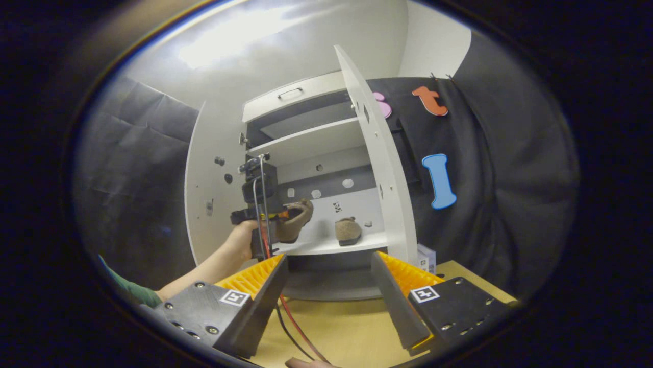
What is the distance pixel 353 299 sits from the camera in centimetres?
44.5

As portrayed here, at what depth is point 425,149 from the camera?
752 mm

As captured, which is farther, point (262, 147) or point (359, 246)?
point (262, 147)

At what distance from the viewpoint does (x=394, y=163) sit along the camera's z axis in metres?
0.21

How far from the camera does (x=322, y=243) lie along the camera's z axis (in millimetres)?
599

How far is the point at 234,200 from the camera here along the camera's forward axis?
49.9 centimetres

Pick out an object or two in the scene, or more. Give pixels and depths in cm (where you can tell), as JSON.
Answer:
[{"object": "shelf", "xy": [332, 248], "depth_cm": 48.4}, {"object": "small box", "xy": [425, 255], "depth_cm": 43.1}, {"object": "wooden floor", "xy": [347, 327]}]

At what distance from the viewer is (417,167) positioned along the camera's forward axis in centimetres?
76.3

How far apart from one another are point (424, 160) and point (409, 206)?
2.319 ft

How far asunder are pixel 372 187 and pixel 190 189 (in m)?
0.71

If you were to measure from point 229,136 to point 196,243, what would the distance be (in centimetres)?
44.2

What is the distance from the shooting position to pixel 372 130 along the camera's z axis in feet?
0.95

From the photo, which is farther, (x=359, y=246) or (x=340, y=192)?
(x=340, y=192)

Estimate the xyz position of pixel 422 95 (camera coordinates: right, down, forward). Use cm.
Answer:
(61.8, -67.9, 76.2)

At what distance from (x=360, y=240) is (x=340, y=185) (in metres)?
0.33

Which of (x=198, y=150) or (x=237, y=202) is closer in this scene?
(x=198, y=150)

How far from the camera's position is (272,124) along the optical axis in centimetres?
72.7

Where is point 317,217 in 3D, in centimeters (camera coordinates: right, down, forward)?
(-4.7, 16.5, 78.9)
